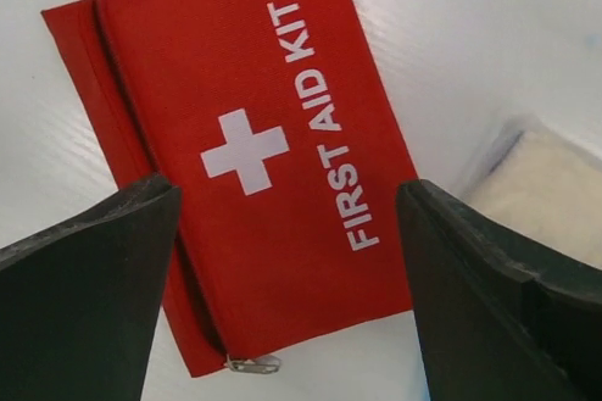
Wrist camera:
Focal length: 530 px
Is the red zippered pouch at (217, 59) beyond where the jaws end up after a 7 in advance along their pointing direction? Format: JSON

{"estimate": false}

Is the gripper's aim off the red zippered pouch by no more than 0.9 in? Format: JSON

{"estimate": false}

